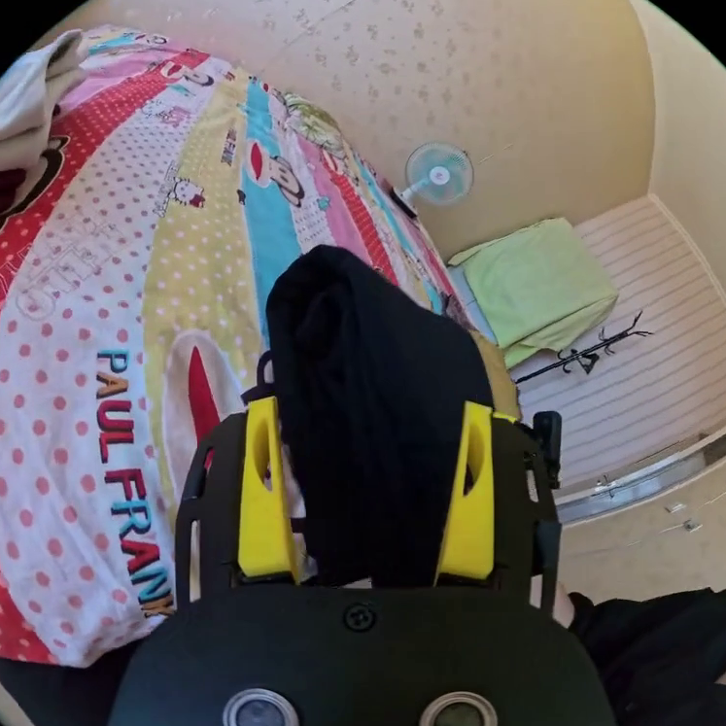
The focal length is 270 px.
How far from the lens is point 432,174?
4.813ft

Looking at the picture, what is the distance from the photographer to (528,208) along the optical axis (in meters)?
2.087

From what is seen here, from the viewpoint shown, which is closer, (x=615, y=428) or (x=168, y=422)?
(x=168, y=422)

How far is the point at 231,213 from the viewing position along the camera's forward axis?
37.3 centimetres

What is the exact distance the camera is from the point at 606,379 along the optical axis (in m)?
1.942

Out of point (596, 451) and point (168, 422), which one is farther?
point (596, 451)

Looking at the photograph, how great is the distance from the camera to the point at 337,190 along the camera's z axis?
83.2cm

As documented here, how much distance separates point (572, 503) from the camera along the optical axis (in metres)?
1.448

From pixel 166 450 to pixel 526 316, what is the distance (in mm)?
2553

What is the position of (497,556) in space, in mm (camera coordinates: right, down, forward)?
(35, 49, 54)

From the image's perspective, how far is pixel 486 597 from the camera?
40mm

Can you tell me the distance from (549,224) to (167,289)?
3.085m

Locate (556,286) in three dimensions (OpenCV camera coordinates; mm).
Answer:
(1701, -744, 2053)

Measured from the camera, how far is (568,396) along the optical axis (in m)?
2.163

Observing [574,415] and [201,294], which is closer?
[201,294]

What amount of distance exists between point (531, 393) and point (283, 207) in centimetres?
266.6

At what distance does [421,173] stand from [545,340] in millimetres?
1726

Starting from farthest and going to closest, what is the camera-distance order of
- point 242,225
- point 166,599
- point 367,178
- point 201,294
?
point 367,178 > point 242,225 > point 201,294 > point 166,599

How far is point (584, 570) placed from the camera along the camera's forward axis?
0.818 m

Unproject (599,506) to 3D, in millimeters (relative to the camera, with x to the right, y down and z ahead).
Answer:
(1701, 962, 1318)

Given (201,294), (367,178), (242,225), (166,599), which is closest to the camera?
(166,599)

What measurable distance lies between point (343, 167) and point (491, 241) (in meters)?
1.914

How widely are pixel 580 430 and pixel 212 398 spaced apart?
2903 mm
